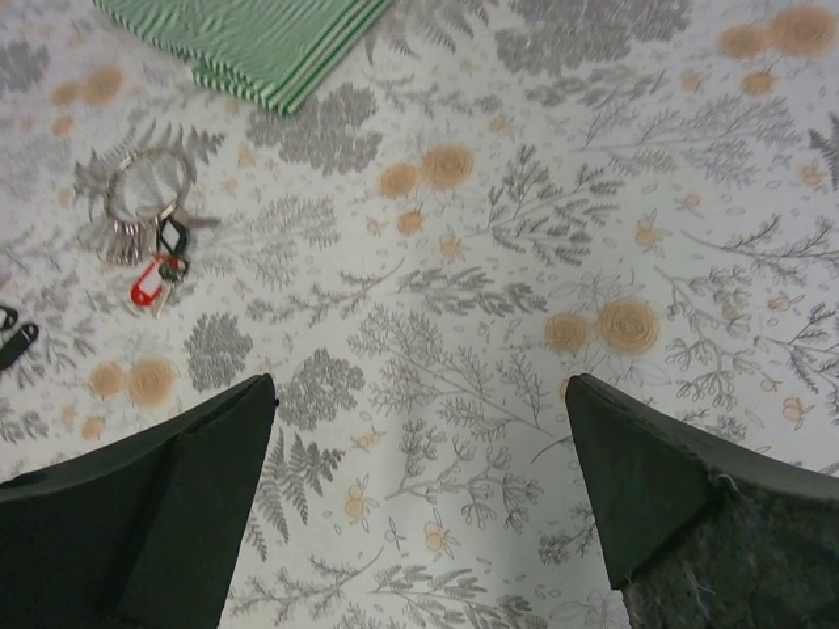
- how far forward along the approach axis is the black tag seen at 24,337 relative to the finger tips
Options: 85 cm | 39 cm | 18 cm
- 18 cm
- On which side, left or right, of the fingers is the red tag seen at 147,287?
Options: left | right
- left
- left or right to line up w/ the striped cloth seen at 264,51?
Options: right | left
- left
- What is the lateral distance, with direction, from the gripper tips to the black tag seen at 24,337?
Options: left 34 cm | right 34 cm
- left 34 cm
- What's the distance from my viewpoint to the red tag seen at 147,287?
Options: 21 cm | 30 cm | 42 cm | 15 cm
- 42 cm
